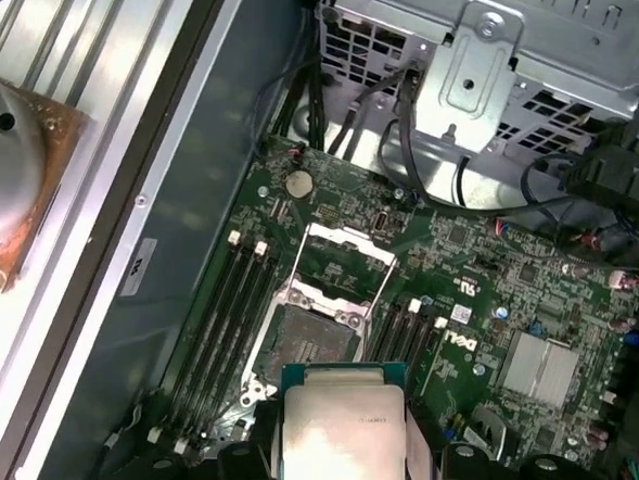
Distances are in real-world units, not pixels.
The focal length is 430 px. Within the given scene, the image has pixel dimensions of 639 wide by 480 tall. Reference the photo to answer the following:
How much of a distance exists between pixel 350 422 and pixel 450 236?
20.2 cm

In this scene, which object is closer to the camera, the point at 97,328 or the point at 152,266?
the point at 97,328

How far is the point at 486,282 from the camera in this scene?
316mm

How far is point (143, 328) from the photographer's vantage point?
0.798 feet

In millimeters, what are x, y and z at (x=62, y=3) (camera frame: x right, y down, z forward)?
(-217, -199, 361)

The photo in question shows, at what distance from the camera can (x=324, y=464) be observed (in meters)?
0.148

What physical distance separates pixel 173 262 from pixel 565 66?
0.253 m

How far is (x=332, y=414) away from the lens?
14.9cm

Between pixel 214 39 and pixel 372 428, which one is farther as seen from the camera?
pixel 214 39

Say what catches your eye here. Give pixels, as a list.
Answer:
- cpu cover (355, 242)

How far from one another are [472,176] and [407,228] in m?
0.070

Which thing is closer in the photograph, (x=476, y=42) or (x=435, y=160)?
(x=476, y=42)

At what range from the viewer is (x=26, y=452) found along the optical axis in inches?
6.41

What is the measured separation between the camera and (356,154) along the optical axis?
1.114 feet

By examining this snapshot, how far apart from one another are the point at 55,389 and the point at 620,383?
34.7 centimetres

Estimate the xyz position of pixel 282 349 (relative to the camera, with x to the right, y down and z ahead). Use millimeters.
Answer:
(-27, 79, 310)

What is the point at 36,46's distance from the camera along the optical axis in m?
0.358

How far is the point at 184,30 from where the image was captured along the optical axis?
176 millimetres
